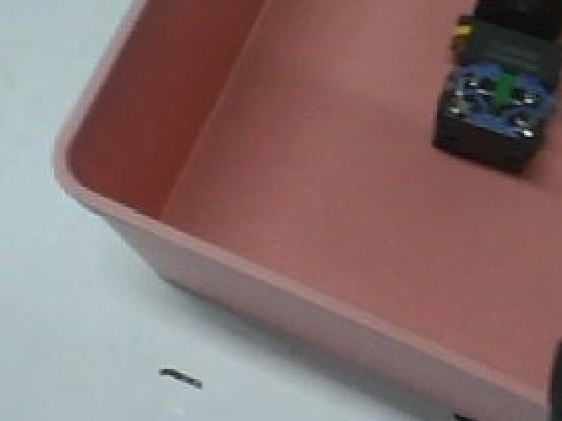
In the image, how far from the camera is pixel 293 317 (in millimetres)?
292

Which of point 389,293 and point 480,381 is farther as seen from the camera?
point 389,293

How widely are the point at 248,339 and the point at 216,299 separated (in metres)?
0.021

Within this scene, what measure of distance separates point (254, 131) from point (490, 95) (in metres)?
0.085

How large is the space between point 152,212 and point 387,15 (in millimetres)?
122

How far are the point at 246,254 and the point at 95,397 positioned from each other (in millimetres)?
72

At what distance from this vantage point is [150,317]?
1.136 ft

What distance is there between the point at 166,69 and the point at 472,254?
0.127m

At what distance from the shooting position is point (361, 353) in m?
0.304

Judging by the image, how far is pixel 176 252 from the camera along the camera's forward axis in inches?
10.58

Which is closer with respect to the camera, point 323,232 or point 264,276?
point 264,276

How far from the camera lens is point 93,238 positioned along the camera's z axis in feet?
1.164

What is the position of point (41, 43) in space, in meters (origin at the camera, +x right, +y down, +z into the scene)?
(-0.094, -0.065, 0.380)

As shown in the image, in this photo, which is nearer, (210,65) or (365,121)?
(210,65)

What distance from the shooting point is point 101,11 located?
385mm

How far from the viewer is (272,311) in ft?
0.969

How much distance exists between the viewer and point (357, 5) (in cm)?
38.5

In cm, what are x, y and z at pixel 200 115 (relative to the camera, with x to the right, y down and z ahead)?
(-2.9, -3.4, 35.7)

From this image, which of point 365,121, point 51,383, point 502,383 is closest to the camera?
point 502,383

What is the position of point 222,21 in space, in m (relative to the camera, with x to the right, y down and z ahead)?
(-0.020, -0.066, 0.343)

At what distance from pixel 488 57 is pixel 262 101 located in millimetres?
83

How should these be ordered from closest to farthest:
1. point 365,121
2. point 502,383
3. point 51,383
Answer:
point 502,383
point 51,383
point 365,121

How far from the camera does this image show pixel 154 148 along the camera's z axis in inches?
12.71
